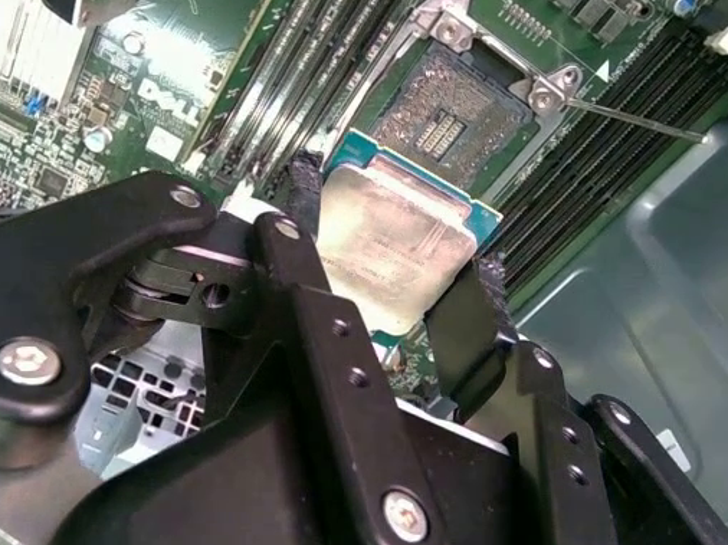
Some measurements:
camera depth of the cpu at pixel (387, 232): 14.3 centimeters.
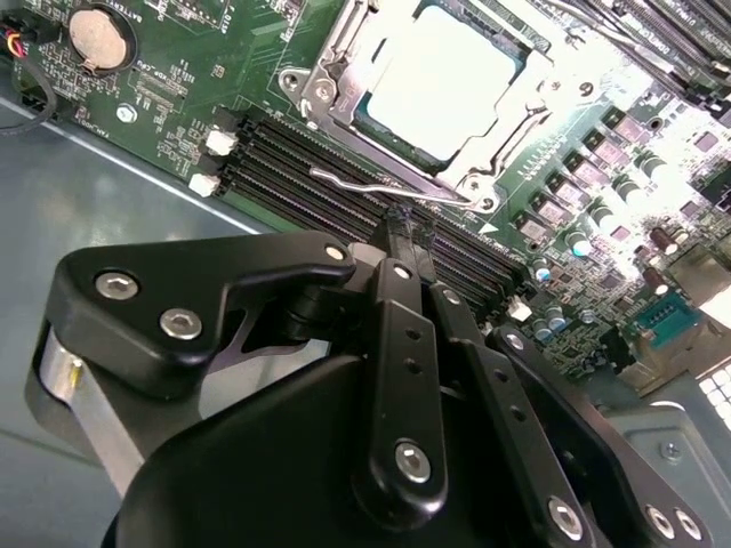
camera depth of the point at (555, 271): 21.0 centimeters.
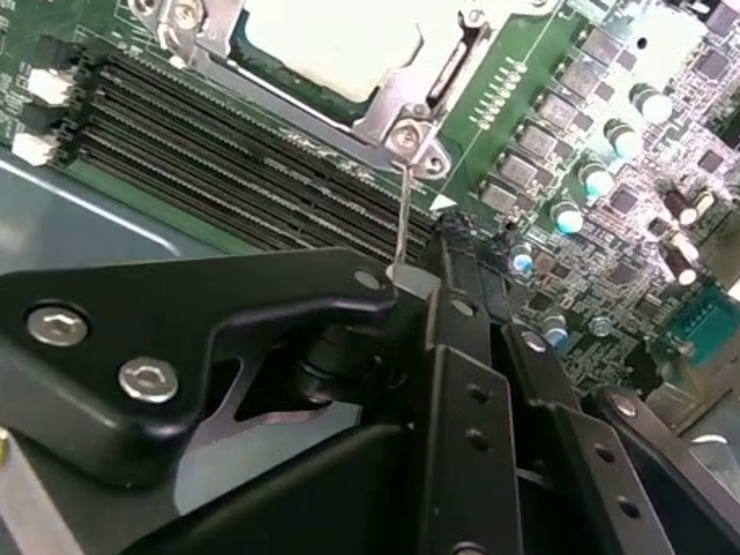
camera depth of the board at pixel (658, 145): 19.2 centimeters.
